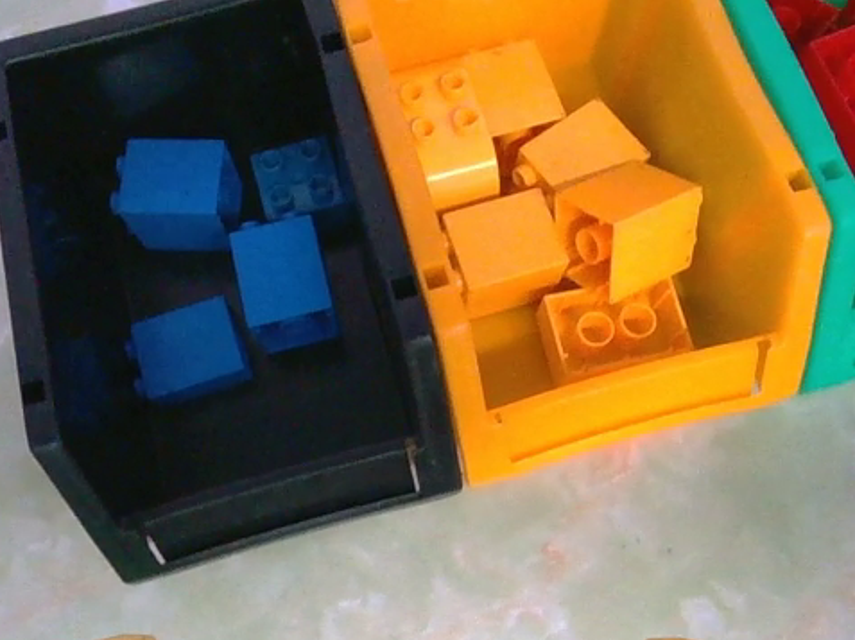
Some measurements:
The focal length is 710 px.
Q: Relative to the gripper, is the orange bin at pixel (649, 49) on the right or the left in this photo?
A: Right
Q: Does the gripper have to shift right to be in line with the yellow brick at pixel (630, 216), which stays put?
A: Yes
